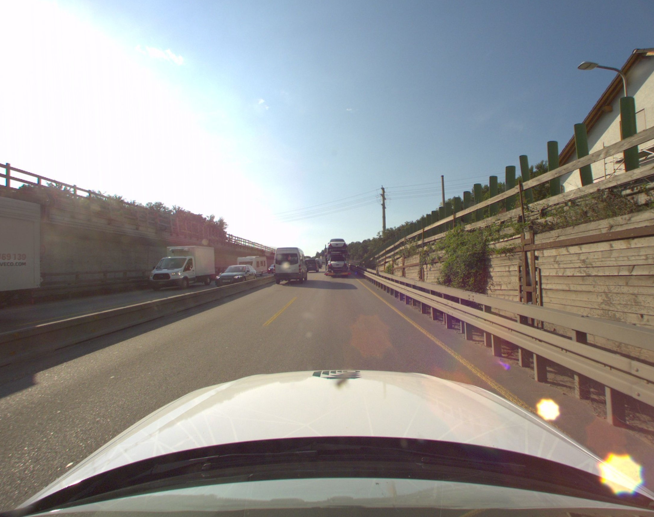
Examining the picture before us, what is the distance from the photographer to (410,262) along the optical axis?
13.1m

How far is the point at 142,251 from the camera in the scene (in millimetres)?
24853

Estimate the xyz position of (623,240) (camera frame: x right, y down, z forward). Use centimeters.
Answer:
(383, -22, 366)

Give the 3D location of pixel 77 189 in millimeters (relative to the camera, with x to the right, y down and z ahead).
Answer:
(-14687, -4018, 17423)

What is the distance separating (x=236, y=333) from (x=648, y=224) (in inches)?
272

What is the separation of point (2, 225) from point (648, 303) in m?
13.6

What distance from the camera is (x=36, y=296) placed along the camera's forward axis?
9.08m

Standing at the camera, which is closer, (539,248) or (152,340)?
(539,248)

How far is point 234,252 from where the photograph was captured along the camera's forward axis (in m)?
46.3

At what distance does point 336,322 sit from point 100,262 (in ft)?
67.5

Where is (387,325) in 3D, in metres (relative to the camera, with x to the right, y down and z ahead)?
(1.48, 1.61, 7.05)

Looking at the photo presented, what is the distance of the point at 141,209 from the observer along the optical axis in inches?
911

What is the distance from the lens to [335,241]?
90.3ft

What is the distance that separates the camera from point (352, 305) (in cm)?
1053

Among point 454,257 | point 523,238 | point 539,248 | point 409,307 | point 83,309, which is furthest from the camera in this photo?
point 83,309

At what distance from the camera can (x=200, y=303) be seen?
1091cm

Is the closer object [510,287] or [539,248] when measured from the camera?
[539,248]

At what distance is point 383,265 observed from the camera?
69.4 ft

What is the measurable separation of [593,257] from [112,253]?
2618 cm

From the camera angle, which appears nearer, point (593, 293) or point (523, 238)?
point (593, 293)

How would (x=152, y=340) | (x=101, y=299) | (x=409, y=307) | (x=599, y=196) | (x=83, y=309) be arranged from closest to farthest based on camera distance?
(x=599, y=196) → (x=152, y=340) → (x=409, y=307) → (x=83, y=309) → (x=101, y=299)

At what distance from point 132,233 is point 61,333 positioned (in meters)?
19.6

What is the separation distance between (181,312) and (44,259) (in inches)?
174
